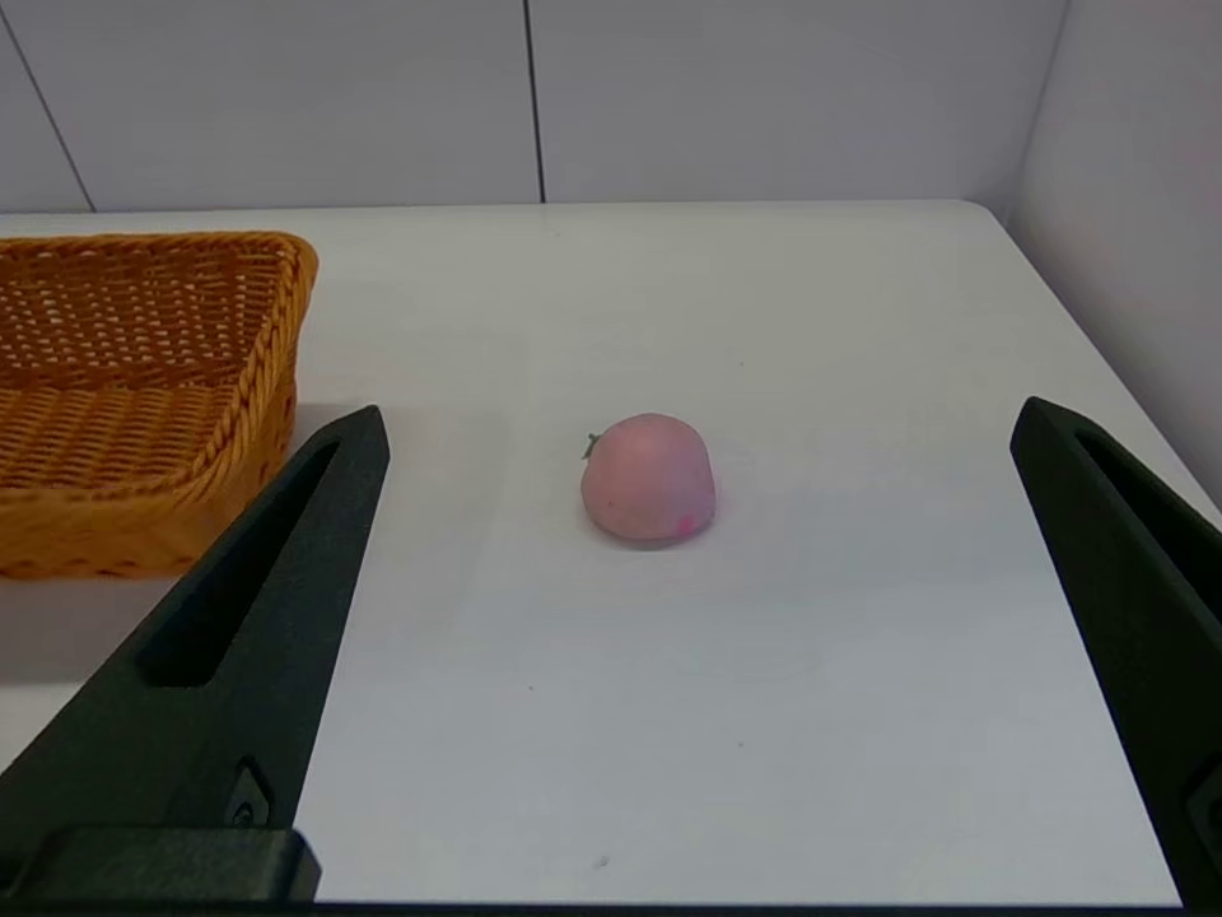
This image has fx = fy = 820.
**Question:** How broad is the peach (cm)?
**Answer:** 5.7 cm.

**Question:** Find the depth of the basket. Give it in cm.
**Answer:** 45.1 cm.

**Question:** The peach is how far from the camera (cm)?
**Answer:** 33.9 cm.

